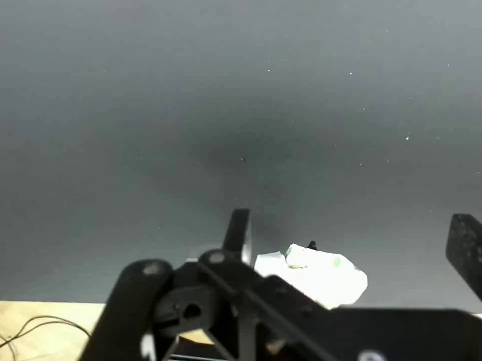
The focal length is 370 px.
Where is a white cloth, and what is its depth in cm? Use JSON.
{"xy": [317, 271], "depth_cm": 41.1}
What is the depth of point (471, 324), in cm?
9.1
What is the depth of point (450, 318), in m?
0.093
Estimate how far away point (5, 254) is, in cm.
67.6
